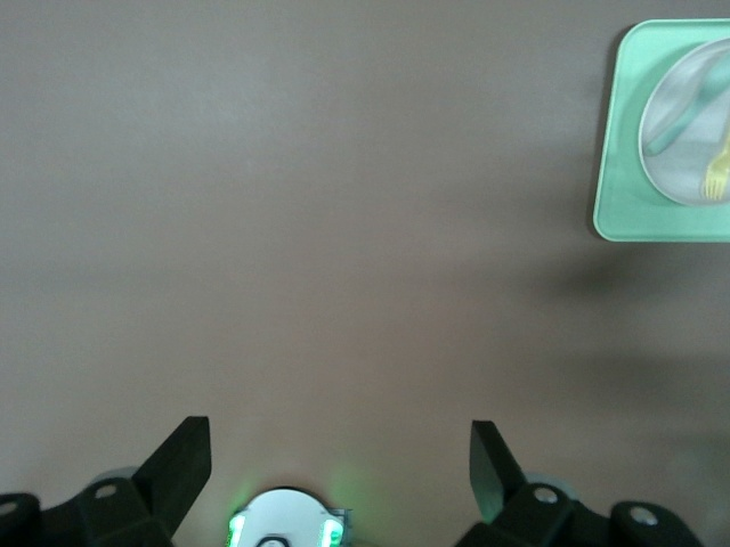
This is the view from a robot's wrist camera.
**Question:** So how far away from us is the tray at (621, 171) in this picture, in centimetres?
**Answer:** 57.2

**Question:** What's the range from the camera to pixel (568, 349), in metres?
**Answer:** 0.646

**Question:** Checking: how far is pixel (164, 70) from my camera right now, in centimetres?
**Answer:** 54.9

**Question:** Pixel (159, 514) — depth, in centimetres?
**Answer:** 11.6

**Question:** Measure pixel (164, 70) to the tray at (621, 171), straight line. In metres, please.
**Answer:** 0.598

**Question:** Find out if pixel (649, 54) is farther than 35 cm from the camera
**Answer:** Yes.

